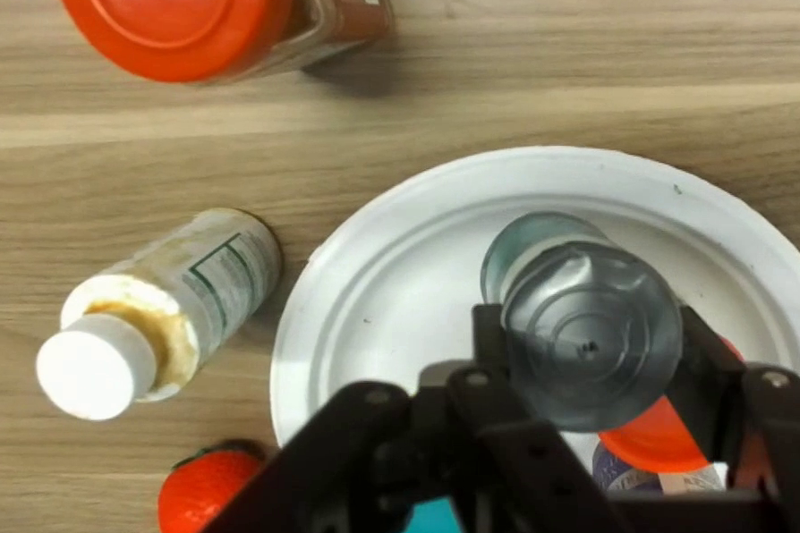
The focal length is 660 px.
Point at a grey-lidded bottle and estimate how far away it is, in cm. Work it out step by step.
Pixel: (592, 318)
Endpoints: (509, 340), (670, 288)
Apparent span = √((670 − 509)² + (340 − 288)²) = 169 px
Real span ≈ 3.8 cm
Depth = focal length × real span ÷ apparent span = 660 × 3.8 ÷ 169 = 14.8 cm
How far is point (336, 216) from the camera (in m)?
0.25
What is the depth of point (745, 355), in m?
0.25
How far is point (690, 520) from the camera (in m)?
0.09
